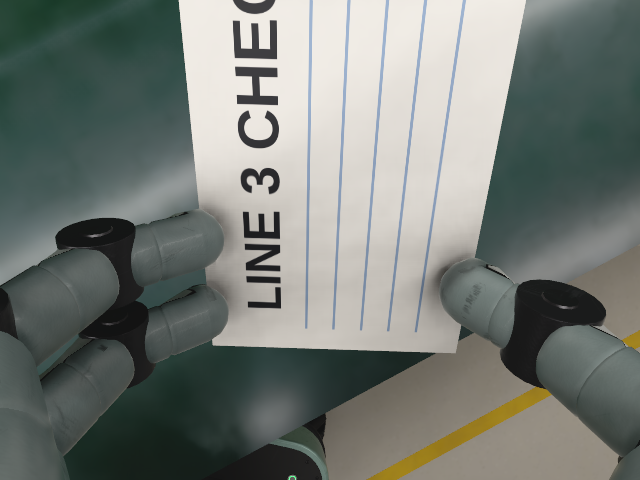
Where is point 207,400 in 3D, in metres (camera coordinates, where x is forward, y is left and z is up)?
(0.391, 0.100, -0.143)

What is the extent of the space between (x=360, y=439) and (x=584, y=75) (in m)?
1.142

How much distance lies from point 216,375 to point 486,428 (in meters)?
1.183

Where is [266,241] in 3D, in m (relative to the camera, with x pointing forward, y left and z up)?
(0.122, 0.015, 0.000)

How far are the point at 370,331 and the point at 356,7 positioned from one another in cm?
8.8

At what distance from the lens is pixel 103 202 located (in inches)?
13.91

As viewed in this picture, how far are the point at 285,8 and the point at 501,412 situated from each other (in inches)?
56.99

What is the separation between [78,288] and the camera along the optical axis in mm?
84

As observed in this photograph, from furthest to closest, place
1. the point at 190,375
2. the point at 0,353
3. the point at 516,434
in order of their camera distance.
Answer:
the point at 516,434
the point at 190,375
the point at 0,353

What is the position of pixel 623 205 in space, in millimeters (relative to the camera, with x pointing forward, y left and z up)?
(412, -284, 32)

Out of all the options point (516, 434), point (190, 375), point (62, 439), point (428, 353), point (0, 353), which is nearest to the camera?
point (0, 353)

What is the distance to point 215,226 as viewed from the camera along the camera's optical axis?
111 mm

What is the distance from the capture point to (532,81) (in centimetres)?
38.2

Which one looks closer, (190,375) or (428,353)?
(190,375)

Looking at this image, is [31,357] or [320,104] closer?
[31,357]

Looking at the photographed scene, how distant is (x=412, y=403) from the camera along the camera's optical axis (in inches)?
50.00

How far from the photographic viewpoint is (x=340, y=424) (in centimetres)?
125.2

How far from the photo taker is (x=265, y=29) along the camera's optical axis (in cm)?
9.9

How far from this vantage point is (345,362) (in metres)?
0.402

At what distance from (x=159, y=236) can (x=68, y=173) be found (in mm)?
297

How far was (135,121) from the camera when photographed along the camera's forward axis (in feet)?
1.136

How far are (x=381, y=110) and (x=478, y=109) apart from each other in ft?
0.076

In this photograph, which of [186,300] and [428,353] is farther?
[428,353]
